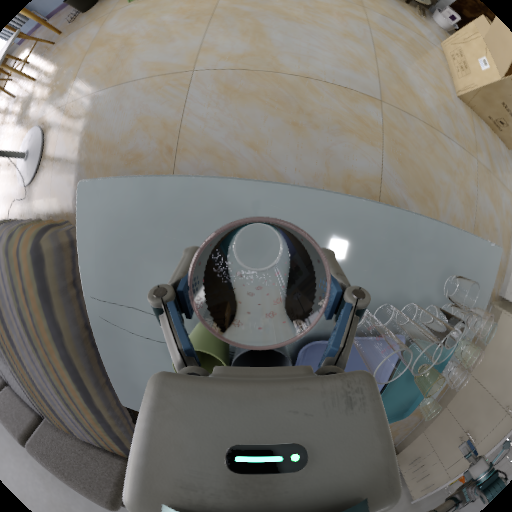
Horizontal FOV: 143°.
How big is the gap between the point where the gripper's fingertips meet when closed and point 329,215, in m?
0.179

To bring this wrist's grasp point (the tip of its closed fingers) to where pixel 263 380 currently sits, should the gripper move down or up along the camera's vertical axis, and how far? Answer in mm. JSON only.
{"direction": "down", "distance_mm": 27}

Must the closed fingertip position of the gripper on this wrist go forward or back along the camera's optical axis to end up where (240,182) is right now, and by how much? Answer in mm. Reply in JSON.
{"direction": "forward", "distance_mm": 124}

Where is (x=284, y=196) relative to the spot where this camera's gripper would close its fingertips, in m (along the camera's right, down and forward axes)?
(0.036, -0.087, 0.128)

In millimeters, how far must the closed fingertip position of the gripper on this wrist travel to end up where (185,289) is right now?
53

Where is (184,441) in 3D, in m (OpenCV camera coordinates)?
(-0.017, 0.045, 0.033)

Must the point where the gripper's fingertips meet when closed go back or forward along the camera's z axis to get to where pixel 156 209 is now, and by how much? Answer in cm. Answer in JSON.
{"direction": "forward", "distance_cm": 13.2}

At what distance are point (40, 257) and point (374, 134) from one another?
1325mm

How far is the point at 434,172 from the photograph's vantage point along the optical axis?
2.133 feet

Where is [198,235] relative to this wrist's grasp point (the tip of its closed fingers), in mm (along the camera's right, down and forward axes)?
(-82, -36, 141)

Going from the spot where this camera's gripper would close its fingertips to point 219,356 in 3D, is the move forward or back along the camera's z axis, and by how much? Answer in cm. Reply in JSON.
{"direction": "forward", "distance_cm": 7.6}

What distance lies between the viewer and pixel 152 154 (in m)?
0.653

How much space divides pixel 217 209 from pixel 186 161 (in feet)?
1.723

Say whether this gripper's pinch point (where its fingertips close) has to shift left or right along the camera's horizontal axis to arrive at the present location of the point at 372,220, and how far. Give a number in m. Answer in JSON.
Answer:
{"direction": "right", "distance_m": 0.173}

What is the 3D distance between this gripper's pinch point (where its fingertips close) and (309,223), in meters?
0.163

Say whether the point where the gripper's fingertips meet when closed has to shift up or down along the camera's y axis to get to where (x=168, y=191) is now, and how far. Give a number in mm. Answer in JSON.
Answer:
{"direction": "up", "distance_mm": 99}

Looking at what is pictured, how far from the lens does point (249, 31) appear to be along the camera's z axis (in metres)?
0.508

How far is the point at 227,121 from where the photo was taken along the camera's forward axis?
24.76 inches

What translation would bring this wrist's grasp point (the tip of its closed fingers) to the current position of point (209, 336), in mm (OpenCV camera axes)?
(-60, 93, 103)

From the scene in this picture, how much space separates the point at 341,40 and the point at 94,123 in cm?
121.2
